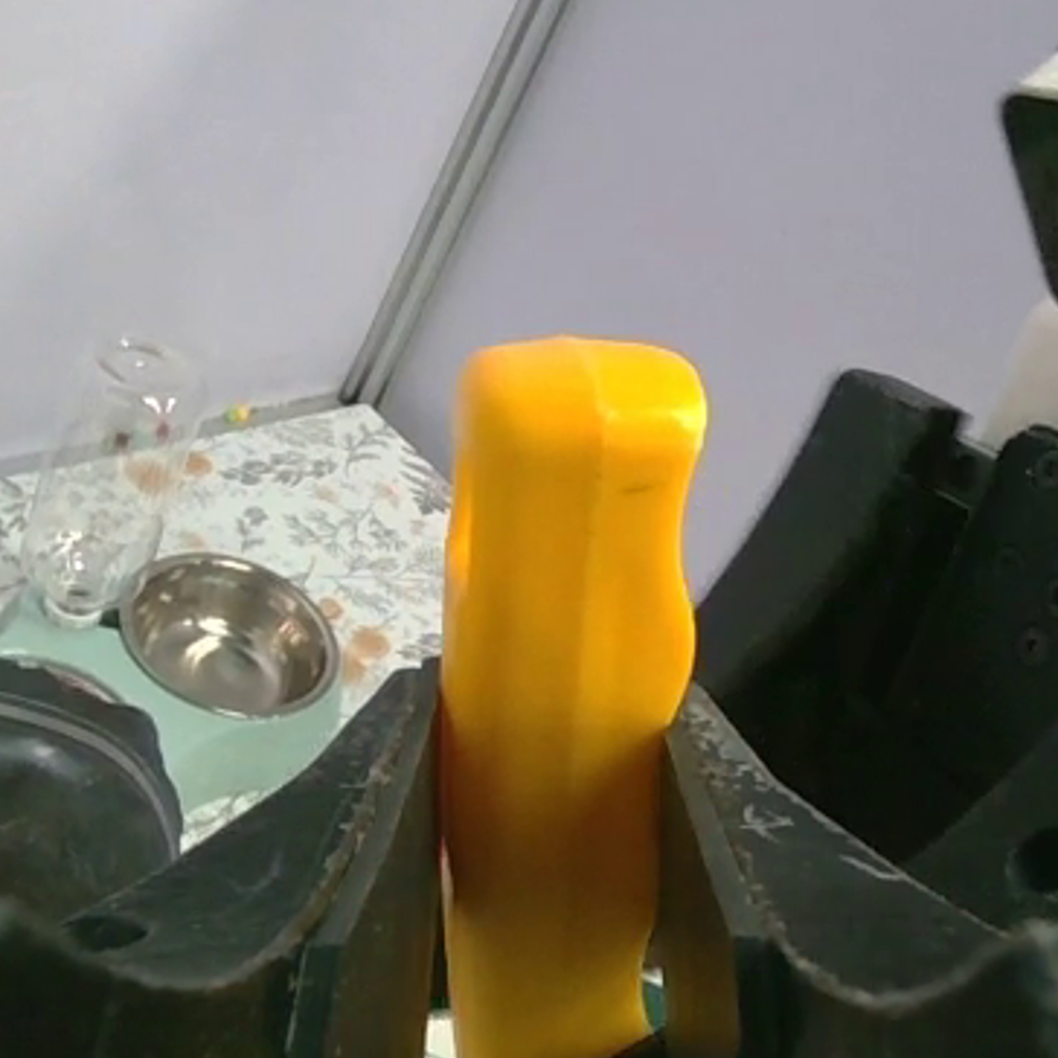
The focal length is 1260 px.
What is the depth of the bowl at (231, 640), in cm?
75.1
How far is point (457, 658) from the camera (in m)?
0.122
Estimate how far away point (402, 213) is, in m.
1.022
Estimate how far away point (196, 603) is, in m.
0.775
